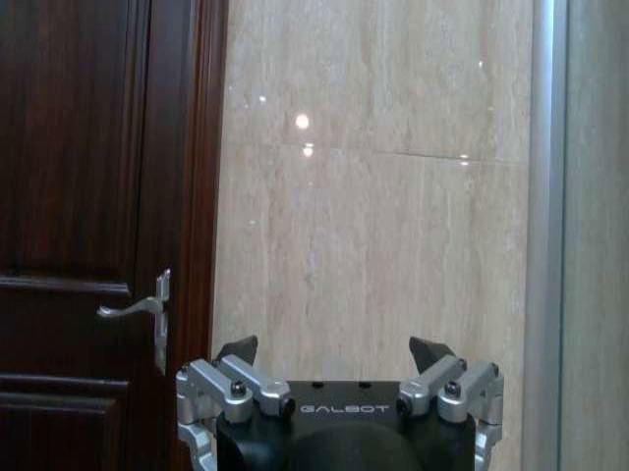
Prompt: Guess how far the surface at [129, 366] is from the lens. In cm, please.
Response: Depth: 55.7 cm.

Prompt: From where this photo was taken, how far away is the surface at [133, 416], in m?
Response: Somewhere near 0.556 m.

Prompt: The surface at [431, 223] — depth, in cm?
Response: I'd estimate 49.4 cm.

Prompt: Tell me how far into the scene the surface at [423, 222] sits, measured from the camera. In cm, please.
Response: Around 49.4 cm.

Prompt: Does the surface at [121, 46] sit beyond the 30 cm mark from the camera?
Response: Yes

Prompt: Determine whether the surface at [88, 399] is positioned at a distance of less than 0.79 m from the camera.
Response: Yes

